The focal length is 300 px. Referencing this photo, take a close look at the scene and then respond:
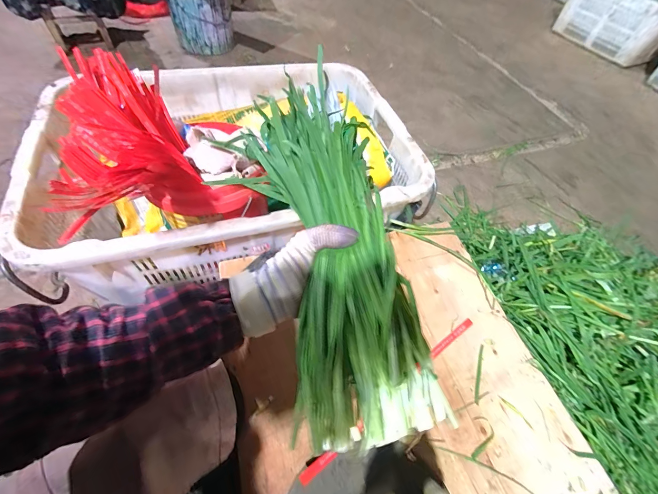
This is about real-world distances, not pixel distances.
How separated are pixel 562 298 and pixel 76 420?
0.650 meters

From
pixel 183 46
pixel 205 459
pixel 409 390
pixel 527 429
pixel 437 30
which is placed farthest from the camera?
pixel 437 30

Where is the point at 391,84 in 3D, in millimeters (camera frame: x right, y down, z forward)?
(291, -755, 1393)

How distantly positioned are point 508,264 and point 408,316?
416mm

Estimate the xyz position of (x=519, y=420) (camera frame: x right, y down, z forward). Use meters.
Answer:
(0.269, 0.245, 0.424)

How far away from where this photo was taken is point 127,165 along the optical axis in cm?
33.7

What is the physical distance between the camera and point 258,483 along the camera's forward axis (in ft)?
1.174

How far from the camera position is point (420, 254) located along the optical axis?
56.7 cm

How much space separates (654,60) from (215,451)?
2623mm

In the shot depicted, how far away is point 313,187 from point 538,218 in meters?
0.916

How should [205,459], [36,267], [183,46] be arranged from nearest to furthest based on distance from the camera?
[205,459], [36,267], [183,46]

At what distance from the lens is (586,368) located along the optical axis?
0.460 meters

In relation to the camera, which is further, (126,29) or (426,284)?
(126,29)

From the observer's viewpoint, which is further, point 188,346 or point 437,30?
point 437,30

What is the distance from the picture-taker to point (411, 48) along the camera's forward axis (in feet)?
5.130

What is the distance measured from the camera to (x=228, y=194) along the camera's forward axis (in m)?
0.439

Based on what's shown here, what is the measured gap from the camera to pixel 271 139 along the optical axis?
406mm

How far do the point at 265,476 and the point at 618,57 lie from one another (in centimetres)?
245.0

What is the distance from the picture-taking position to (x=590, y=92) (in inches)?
59.68

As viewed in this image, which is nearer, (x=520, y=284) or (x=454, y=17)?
(x=520, y=284)

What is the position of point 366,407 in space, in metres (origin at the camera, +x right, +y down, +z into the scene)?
(0.031, 0.132, 0.247)

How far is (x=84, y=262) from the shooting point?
0.394m

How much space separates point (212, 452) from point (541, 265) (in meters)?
0.596
